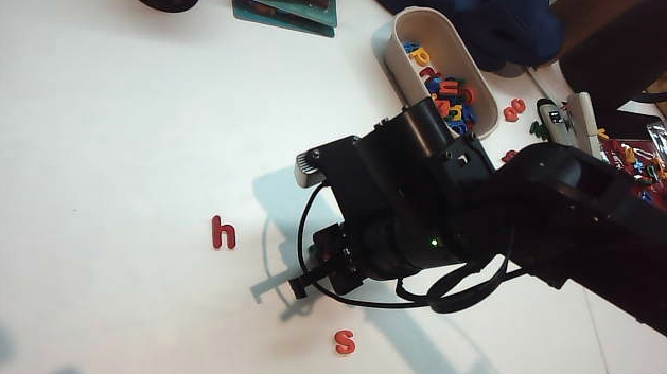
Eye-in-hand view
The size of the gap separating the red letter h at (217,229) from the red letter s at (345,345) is 132 millimeters.
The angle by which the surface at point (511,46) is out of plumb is 11°.
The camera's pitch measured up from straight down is 36°.
